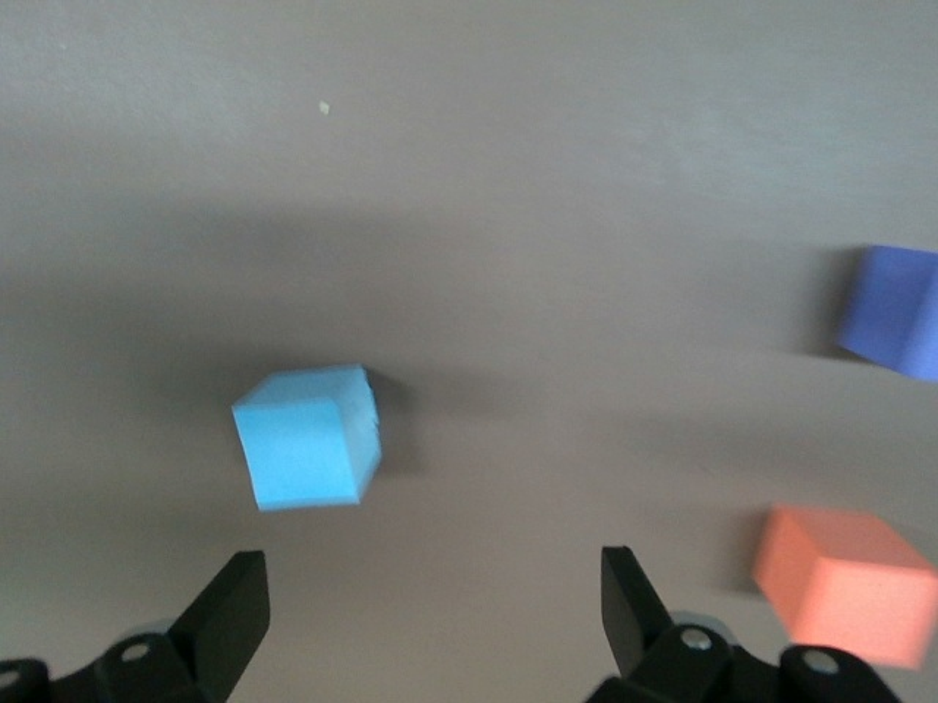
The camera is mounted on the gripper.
How big is the gap between the gripper tips and the purple block @ 894,309?
a) 58.1 centimeters
b) 26.6 centimeters
b
how to center the jaws on the orange block @ 847,582? left or right, up or down, how much
a) 21.5 centimeters left, 8.0 centimeters down
b) 21.5 centimeters left, 8.0 centimeters up
c) 21.5 centimeters right, 8.0 centimeters down
d) 21.5 centimeters right, 8.0 centimeters up
c
How far does the camera sit from the orange block @ 847,582?
a) 30.4 centimeters
b) 14.8 centimeters
a
